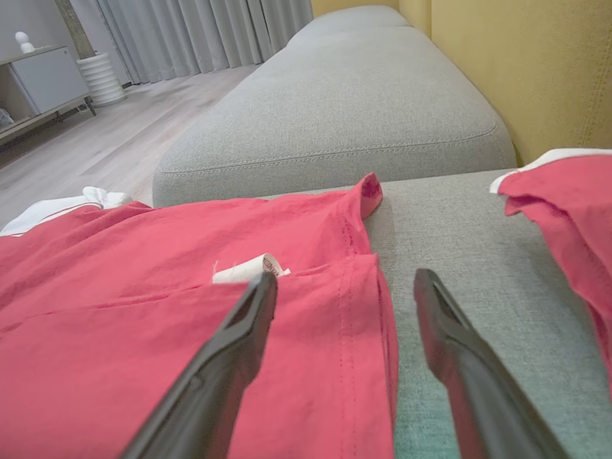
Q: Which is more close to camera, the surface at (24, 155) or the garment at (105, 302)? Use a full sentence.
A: For the surface at (24, 155) versus the garment at (105, 302), closer to the camera is the garment at (105, 302).
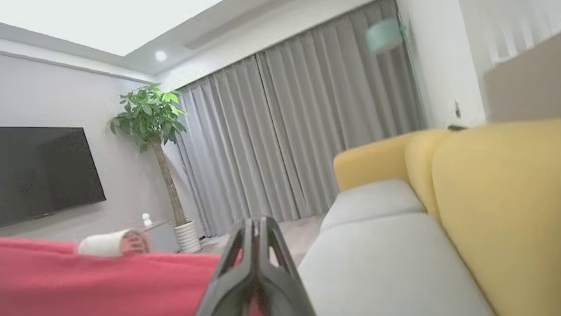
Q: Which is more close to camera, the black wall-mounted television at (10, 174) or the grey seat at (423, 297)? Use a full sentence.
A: For the black wall-mounted television at (10, 174) versus the grey seat at (423, 297), closer to the camera is the grey seat.
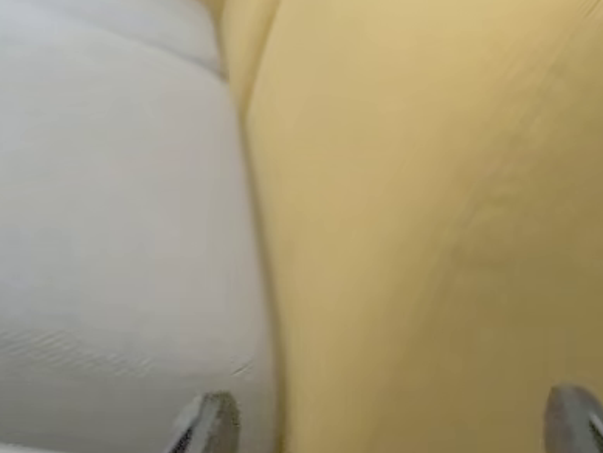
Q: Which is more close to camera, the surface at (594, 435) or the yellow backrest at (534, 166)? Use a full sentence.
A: For the surface at (594, 435) versus the yellow backrest at (534, 166), closer to the camera is the surface at (594, 435).
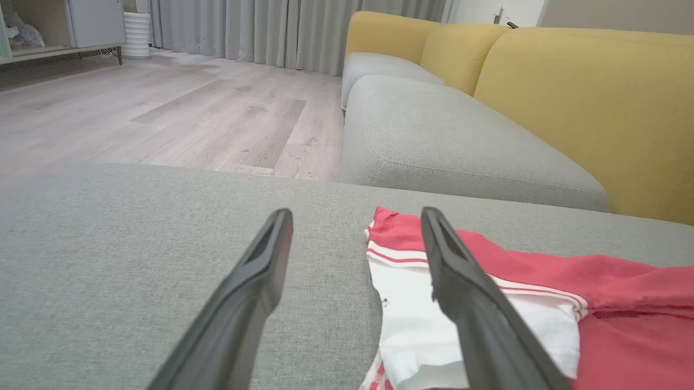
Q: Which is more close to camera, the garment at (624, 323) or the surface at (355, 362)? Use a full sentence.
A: For the garment at (624, 323) versus the surface at (355, 362), closer to the camera is the surface at (355, 362).
